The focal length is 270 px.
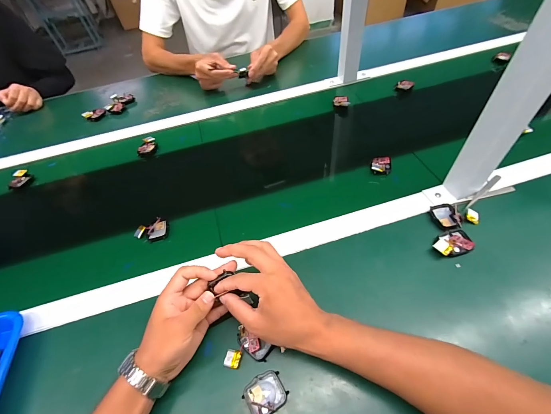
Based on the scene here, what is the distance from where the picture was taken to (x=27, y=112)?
0.767 metres

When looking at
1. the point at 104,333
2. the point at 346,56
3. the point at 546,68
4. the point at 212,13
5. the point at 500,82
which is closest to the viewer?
the point at 546,68

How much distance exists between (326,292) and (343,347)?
12.5cm

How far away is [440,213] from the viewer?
0.448 metres

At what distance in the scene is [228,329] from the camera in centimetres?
36.3

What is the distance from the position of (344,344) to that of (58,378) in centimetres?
36.2

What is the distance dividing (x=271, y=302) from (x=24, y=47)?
1070mm

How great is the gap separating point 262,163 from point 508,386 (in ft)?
3.309

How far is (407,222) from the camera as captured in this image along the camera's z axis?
0.451m

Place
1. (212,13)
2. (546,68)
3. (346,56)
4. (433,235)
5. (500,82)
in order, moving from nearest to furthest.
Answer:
(546,68) < (500,82) < (433,235) < (346,56) < (212,13)

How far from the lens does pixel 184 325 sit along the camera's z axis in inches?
12.15

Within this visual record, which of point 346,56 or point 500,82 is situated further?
point 346,56

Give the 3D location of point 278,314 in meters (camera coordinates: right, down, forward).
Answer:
(0.003, 0.114, 0.291)

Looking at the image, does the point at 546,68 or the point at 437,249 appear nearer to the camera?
the point at 546,68

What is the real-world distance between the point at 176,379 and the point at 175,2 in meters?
0.953

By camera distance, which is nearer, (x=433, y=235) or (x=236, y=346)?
(x=236, y=346)

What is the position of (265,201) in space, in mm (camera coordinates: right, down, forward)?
(-19, -11, 505)

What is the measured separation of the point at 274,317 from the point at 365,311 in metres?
0.161

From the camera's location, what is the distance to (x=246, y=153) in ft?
3.798

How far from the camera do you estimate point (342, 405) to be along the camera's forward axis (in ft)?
1.019

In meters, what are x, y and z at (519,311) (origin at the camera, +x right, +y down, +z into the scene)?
(0.314, 0.134, 0.352)

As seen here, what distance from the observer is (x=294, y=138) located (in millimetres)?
1065

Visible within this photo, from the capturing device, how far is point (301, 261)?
0.429 meters
